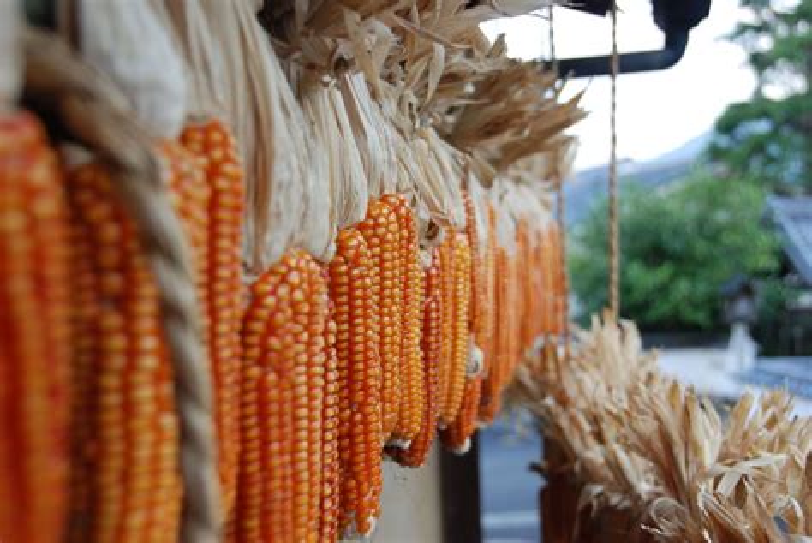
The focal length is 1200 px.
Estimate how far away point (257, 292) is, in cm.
58.9
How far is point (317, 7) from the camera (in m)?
0.635
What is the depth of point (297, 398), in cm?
59.0
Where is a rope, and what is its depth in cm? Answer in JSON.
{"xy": [158, 240], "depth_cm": 51.4}
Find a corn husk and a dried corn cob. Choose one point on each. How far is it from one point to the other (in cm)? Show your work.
Corn husk: at (338, 153), depth ~ 67.0 cm
Dried corn cob: at (223, 285), depth ~ 55.8 cm
Difference across the image ~ 8.6 cm
Depth difference = 67.0 - 55.8 = 11.2 cm
Distance = sqrt(difference across the image**2 + depth difference**2) = sqrt(8.6**2 + 11.2**2) = 14.1 cm
